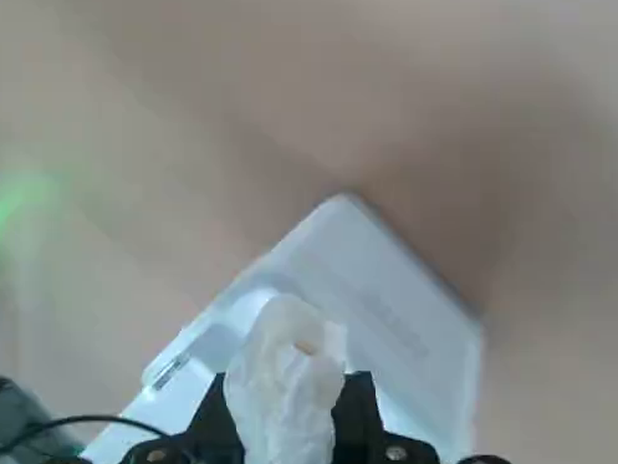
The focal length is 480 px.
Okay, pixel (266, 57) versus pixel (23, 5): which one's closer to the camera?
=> pixel (266, 57)
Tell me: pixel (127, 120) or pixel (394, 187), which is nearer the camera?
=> pixel (394, 187)
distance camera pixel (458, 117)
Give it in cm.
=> ~27.2 centimeters
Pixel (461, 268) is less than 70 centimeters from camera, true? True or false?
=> true
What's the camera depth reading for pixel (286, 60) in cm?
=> ~29.9 centimeters
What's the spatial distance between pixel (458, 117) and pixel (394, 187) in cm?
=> ~5.8 centimeters
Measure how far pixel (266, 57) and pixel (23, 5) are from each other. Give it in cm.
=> ~20.3 centimeters
